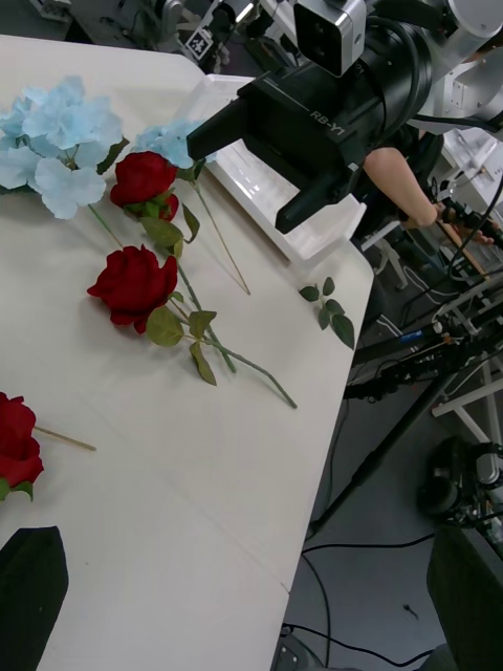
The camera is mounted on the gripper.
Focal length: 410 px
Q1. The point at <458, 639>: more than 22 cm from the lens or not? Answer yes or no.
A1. no

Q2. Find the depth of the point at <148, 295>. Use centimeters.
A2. 41.2 cm

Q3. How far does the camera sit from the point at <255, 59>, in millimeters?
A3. 4507 mm

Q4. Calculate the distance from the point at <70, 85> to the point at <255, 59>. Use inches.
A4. 196.2 in

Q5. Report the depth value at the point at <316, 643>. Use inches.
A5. 52.3 in

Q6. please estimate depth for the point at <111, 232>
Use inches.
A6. 20.1 in

